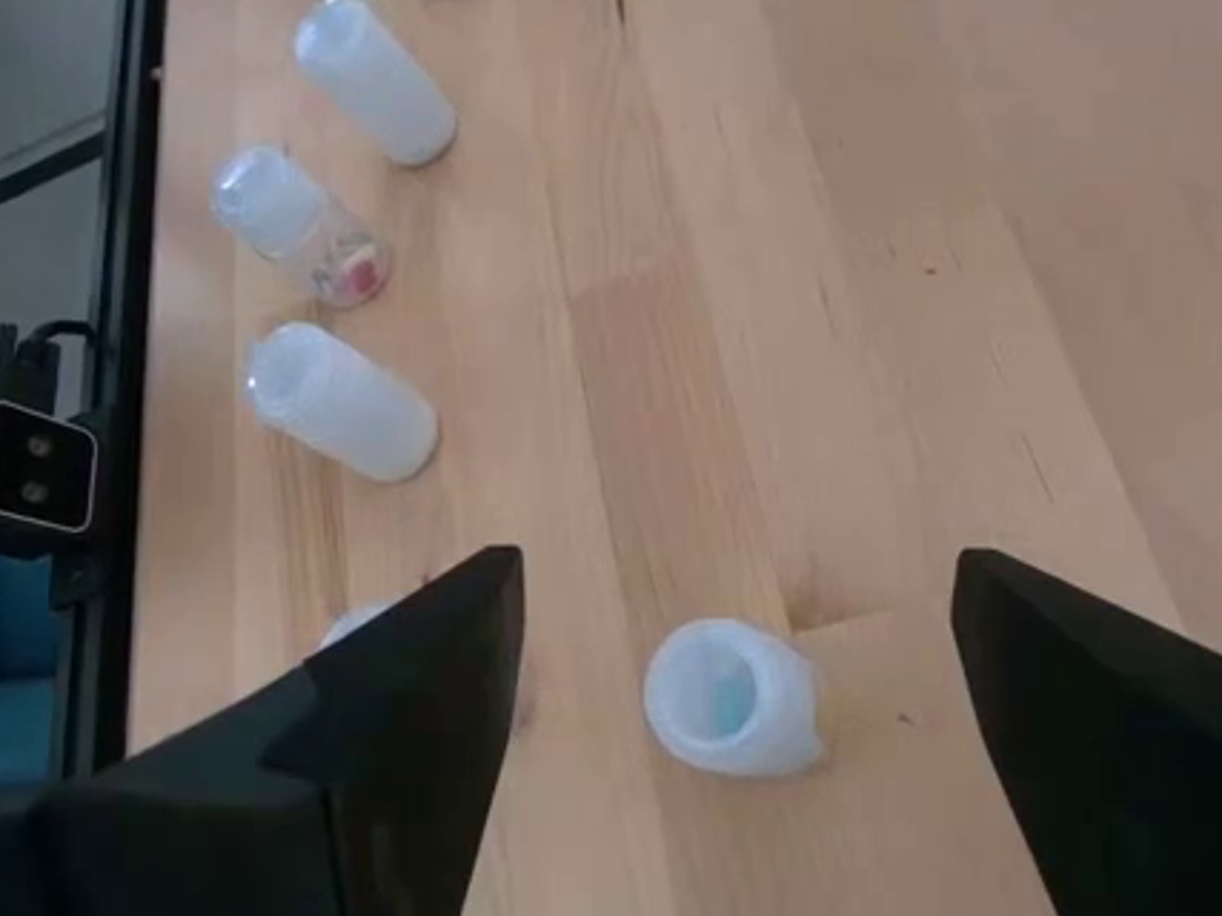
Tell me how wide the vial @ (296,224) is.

Approximately 3.0 centimeters.

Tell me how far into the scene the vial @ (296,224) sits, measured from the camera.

31.5 centimeters, roughly.

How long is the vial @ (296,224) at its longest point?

About 6.7 centimeters, I think.

